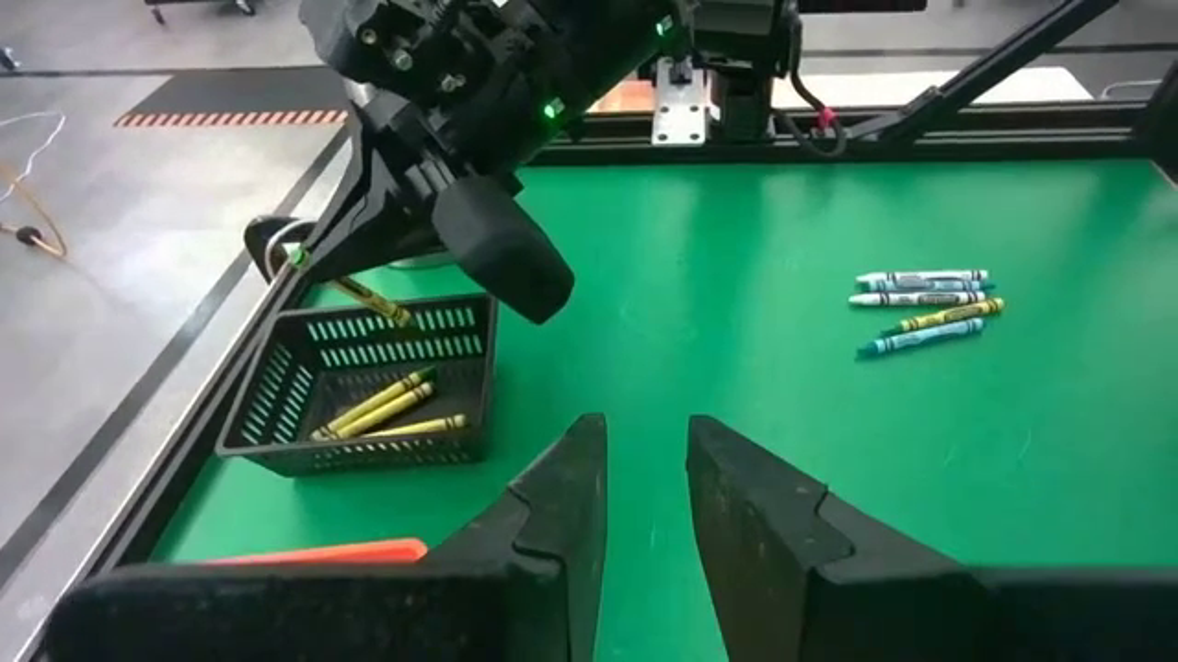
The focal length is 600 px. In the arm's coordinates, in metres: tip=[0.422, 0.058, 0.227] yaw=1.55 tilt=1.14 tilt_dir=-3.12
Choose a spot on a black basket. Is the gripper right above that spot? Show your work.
Black basket: at (369, 376)
Going straight down, the gripper lands: below the picture
Gap right in the picture: about -0.193 m
Gap up in the picture: about 0.217 m
Picture right, in the arm's axes = (cos(yaw), sin(yaw)) = (cos(1.55), sin(1.55)) = (0.021, 1.000)
Picture up, in the arm's axes = (-sin(yaw), cos(yaw)) = (-1.000, 0.021)
Move = gap right * picture right + gap up * picture up = -0.193 * (0.021, 1.000) + 0.217 * (-1.000, 0.021) = (-0.221, -0.188) m
New position = tip + move = (0.422, 0.058) + (-0.221, -0.188) = (0.201, -0.130) m
Length of the move = sqrt((-0.221)^2 + (-0.188)^2) = 0.290 m
Lined up (within 0.02 m)? 0.290 >= 0.02, so no
